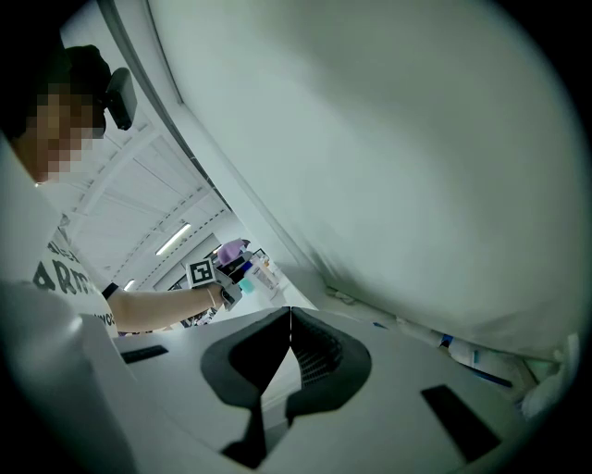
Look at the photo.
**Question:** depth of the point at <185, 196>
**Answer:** Approximately 97.3 inches.

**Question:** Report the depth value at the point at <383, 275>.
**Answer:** Approximately 12.9 inches.

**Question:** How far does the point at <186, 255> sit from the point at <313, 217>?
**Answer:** Approximately 224.5 inches.

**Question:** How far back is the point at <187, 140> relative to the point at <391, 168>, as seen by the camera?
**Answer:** Approximately 24.0 inches.

